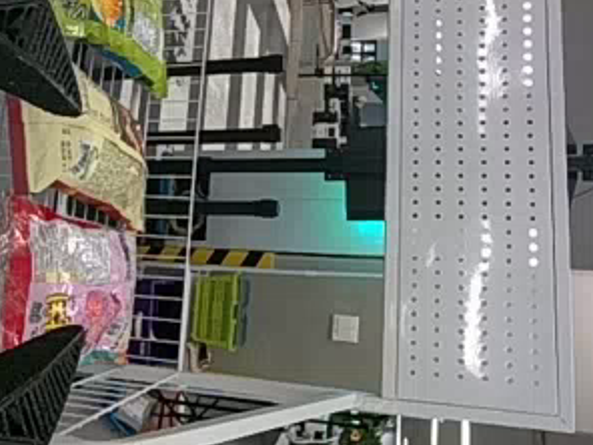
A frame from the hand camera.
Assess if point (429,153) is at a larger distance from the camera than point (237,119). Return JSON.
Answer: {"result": false}
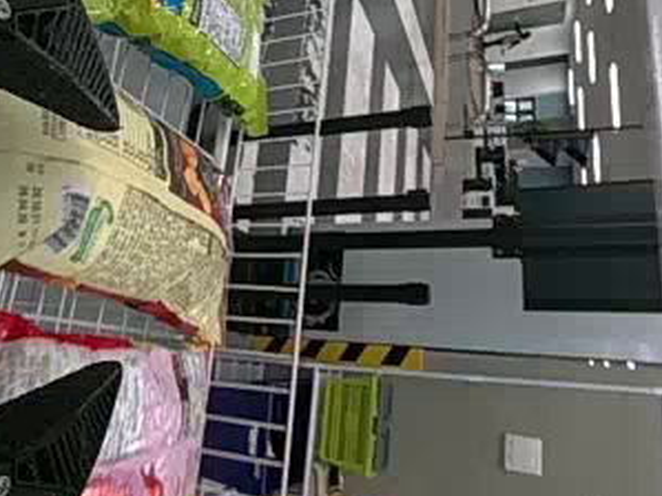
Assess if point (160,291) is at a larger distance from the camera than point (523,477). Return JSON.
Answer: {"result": false}
